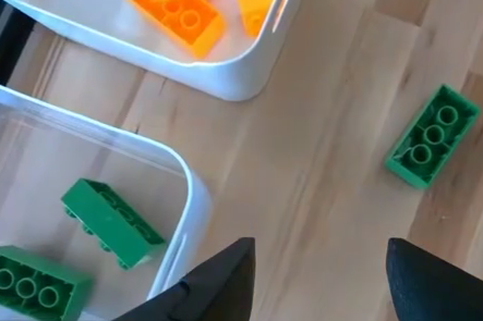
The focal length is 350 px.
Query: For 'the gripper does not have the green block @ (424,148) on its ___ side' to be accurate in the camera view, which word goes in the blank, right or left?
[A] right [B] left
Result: B
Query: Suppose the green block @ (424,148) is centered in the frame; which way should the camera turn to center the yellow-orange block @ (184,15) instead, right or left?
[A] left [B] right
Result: A
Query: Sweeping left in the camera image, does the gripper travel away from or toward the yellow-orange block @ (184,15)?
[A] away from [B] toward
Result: B
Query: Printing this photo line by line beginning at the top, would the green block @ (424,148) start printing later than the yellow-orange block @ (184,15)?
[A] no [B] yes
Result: B
